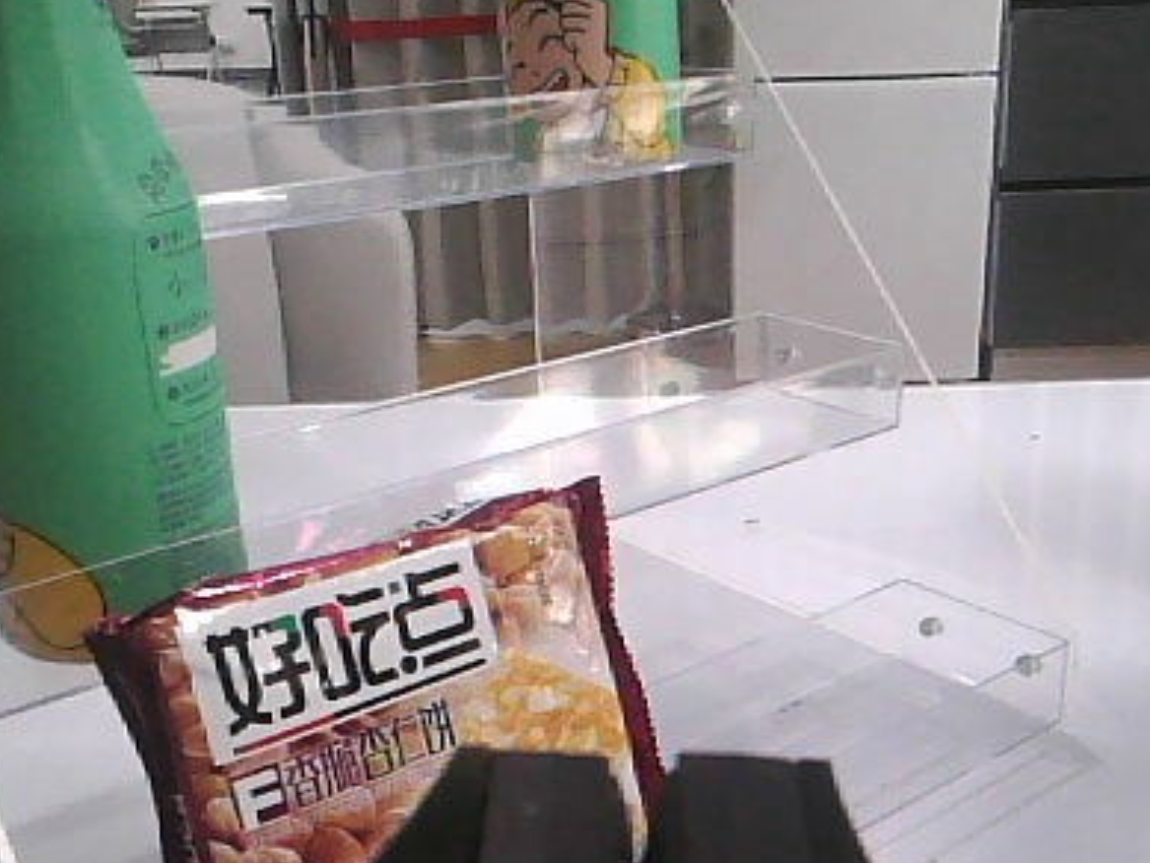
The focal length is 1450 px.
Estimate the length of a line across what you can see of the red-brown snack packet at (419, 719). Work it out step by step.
Real size ≈ 13.4 cm
Endpoints: (158, 804), (625, 653)
Size in the image = √((625 - 158)² + (804 - 653)²) = 491 px
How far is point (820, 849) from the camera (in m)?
0.10
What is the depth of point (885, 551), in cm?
68.4
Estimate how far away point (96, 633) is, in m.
0.34
